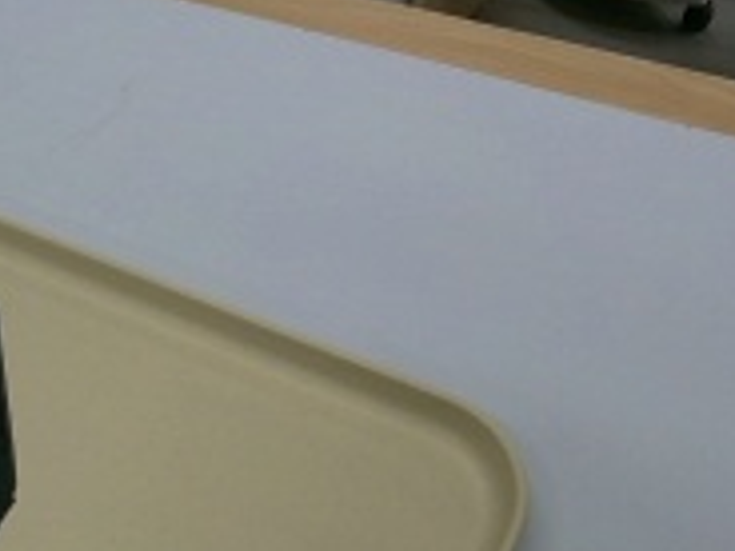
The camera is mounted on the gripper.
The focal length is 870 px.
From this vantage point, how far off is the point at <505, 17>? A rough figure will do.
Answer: 176 centimeters
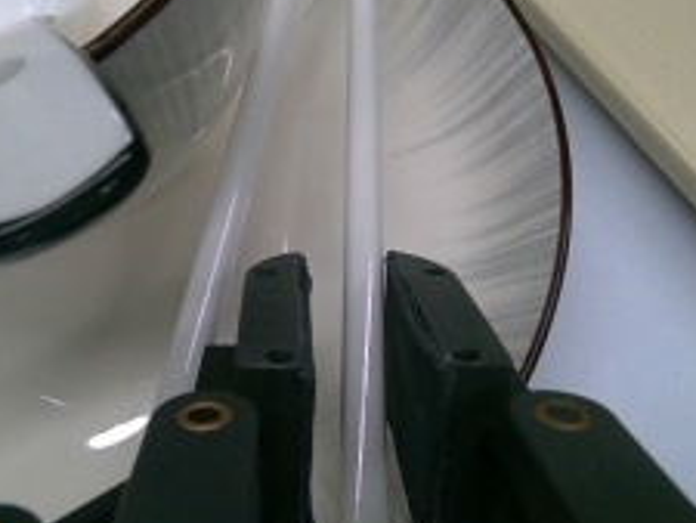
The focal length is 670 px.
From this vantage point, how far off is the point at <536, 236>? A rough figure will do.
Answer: 12 centimeters
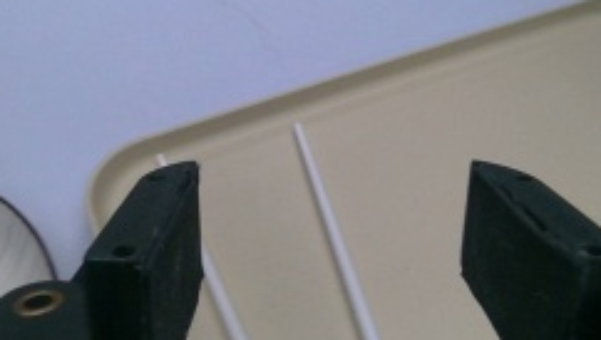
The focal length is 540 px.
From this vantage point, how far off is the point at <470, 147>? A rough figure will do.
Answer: 28 centimeters
